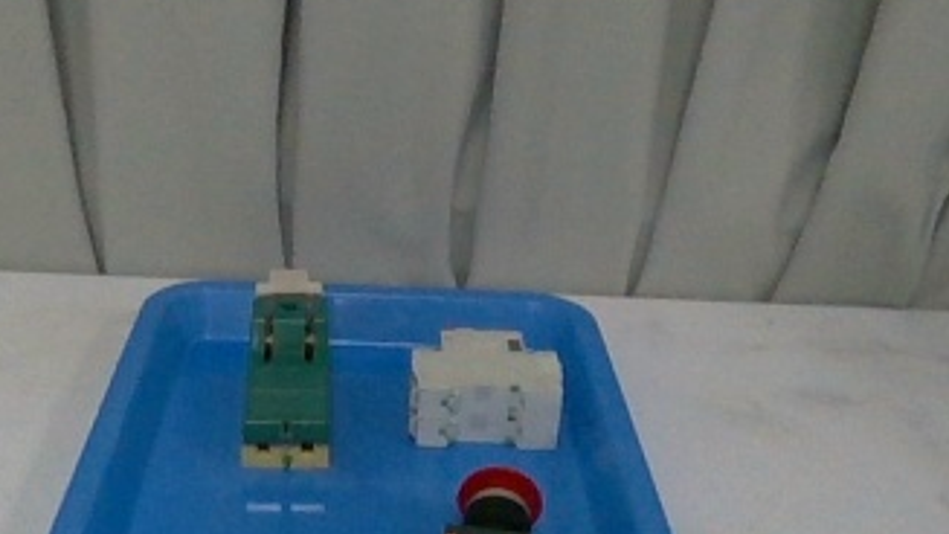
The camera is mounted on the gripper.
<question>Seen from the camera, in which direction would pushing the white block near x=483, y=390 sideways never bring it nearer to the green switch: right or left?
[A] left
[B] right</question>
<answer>[B]</answer>
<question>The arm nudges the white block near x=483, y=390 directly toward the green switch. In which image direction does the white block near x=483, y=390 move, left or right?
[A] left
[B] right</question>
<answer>[A]</answer>
